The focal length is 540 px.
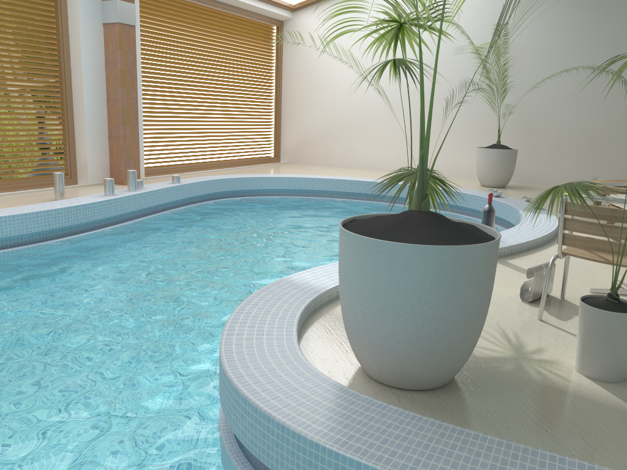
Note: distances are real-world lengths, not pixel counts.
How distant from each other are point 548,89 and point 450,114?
174 centimetres

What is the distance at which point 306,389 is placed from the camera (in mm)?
2040

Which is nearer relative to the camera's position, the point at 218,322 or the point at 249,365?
the point at 249,365

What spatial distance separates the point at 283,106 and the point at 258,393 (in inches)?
415

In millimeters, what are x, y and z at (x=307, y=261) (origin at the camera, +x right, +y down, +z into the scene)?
(-55, 244, 5099)

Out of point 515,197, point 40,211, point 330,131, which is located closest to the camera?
point 40,211

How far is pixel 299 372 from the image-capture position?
2.17 metres

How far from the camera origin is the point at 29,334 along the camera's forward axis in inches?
128

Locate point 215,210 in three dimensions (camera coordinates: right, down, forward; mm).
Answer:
(-1362, -344, 7526)

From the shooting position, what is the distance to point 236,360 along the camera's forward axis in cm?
225

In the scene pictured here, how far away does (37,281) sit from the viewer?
166 inches

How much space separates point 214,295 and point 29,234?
8.07 ft

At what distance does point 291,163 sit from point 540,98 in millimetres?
5230

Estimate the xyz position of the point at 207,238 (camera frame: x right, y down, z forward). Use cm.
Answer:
(-115, 4, 586)

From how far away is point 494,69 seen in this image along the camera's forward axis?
8992 millimetres

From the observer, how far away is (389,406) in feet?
6.37

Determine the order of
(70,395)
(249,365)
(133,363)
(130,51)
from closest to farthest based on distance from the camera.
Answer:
(249,365)
(70,395)
(133,363)
(130,51)

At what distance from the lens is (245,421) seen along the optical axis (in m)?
2.00

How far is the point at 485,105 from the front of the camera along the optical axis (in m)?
9.93

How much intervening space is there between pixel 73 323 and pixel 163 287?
33.2 inches

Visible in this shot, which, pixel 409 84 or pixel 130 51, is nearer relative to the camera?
pixel 130 51

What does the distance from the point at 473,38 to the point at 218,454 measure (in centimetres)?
944

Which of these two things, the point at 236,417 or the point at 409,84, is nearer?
the point at 236,417
